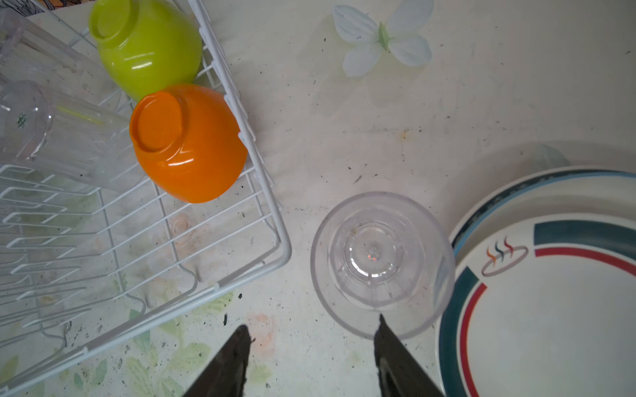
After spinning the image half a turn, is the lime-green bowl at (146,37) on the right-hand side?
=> Yes
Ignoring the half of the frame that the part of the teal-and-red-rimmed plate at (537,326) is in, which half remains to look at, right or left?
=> Left
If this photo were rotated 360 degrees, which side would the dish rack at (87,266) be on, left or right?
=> Left
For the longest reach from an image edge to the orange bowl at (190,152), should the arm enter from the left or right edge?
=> Right
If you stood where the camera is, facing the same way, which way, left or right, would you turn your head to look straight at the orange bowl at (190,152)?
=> Left
